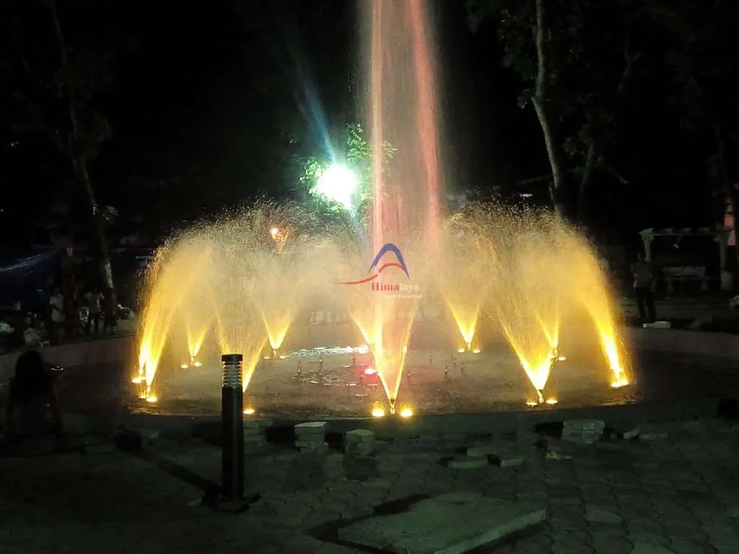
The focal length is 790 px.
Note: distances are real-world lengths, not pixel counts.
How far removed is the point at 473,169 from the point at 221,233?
10825mm

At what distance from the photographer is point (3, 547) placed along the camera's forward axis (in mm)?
5426

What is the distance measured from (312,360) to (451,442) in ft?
24.9

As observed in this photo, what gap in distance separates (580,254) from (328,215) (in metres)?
8.80

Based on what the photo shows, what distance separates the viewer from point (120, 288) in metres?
32.7

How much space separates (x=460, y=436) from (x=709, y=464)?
8.09 ft

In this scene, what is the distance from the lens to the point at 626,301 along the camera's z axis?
25.3 meters

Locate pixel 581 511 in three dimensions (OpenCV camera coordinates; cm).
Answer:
(161, 178, 597)

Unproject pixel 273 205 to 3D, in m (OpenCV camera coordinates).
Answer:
(-3.61, -2.69, 29.52)

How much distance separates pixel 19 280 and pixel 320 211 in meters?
9.85

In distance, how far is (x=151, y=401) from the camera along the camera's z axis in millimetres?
11047

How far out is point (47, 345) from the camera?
598 inches

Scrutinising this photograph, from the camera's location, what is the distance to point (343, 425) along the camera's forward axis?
848cm

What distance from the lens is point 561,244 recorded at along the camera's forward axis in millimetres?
21984

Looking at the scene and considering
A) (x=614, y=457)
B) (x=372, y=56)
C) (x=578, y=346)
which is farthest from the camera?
(x=372, y=56)

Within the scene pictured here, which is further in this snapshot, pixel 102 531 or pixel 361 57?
pixel 361 57

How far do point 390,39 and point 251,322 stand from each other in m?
7.70

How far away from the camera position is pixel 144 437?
826 centimetres

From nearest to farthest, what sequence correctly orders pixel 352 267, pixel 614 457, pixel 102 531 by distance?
pixel 102 531 < pixel 614 457 < pixel 352 267

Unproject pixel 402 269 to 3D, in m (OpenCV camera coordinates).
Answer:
(0.95, -0.22, 22.66)

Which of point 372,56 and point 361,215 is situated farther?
point 361,215

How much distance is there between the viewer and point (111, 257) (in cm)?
3331

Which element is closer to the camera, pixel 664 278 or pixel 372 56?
pixel 372 56
